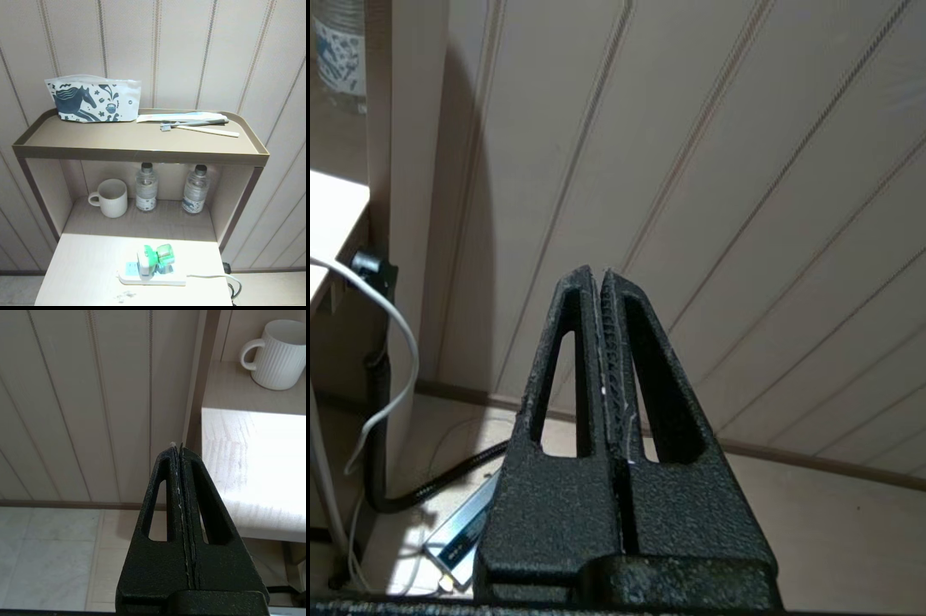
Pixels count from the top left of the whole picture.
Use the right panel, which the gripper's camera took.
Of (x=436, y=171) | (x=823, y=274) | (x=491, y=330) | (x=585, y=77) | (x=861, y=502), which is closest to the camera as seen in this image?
(x=585, y=77)

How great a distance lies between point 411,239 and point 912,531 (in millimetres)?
1501

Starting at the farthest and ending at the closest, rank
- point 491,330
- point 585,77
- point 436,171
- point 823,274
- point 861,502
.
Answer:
point 861,502 → point 491,330 → point 823,274 → point 436,171 → point 585,77

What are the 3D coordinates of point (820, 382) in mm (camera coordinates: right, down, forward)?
(384, 144, 1111)

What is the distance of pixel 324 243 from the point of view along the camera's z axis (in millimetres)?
401

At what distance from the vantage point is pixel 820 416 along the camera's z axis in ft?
4.035

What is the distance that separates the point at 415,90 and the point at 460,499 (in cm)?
85.6

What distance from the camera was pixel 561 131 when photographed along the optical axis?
65.7 centimetres

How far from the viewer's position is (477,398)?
1223mm

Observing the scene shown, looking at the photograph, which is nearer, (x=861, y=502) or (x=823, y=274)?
(x=823, y=274)

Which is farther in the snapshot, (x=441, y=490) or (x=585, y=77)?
(x=441, y=490)

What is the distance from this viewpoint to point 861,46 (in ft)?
1.837

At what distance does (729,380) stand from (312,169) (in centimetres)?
88.3

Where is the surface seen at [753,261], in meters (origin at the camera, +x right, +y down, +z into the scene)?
(0.194, -0.067, 0.836)

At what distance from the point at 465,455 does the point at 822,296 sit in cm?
76.5

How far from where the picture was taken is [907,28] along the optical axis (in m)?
0.544

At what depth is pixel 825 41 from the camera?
0.559 metres

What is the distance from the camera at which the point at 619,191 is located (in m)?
0.735

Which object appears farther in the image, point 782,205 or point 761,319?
point 761,319

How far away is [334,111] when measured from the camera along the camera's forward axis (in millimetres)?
473

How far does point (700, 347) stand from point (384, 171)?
2.373 feet

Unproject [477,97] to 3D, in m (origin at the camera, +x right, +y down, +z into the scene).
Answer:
(-0.161, -0.241, 0.617)

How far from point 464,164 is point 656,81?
0.266 metres
